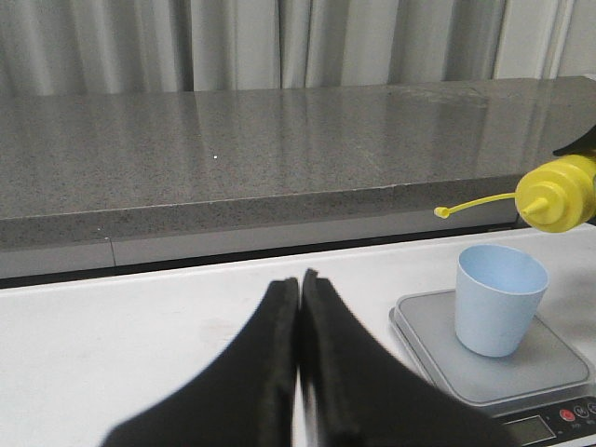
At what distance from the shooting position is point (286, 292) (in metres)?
0.115

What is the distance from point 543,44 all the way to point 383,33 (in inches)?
17.69

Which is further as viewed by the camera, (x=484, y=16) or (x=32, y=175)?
(x=484, y=16)

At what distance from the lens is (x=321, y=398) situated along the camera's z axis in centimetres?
7.7

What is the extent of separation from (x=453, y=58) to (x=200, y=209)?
3.139 ft

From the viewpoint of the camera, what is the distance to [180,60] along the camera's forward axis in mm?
1097

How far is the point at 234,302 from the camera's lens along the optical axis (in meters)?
0.549

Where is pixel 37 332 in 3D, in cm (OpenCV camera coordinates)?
(-28.3, 14.1, 50.0)

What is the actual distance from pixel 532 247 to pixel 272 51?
0.745 meters

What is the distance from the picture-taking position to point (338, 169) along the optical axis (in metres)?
0.669

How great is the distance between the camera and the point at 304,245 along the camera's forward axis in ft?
2.119

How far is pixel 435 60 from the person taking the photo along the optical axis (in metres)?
1.238

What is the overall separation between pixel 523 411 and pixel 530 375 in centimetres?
3.1

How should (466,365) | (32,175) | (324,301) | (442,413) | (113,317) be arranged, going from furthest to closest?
1. (32,175)
2. (113,317)
3. (466,365)
4. (324,301)
5. (442,413)

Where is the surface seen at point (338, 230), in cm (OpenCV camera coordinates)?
(5.6, 3.9, 64.6)

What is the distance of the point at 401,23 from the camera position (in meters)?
1.189

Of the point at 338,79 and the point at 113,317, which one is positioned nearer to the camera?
the point at 113,317

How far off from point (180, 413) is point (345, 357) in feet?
0.096

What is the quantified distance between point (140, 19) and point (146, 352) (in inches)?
33.27

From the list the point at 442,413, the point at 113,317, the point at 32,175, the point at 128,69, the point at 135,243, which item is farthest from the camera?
the point at 128,69

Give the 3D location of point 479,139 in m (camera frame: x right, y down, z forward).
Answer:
(0.313, -0.110, 0.796)

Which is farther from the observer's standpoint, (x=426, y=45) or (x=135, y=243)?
(x=426, y=45)

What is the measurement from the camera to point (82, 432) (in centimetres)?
39.5
